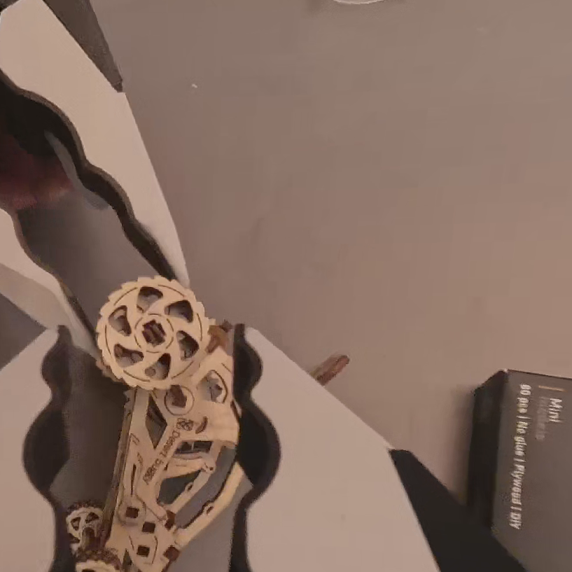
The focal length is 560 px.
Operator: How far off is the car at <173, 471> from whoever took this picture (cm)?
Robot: The estimated depth of the car at <173, 471> from the camera is 16.5 centimeters.
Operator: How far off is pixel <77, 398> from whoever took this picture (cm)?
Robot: The estimated depth of pixel <77, 398> from the camera is 23.2 centimeters.
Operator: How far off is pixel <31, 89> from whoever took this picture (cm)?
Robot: The estimated depth of pixel <31, 89> from the camera is 17.2 centimeters.
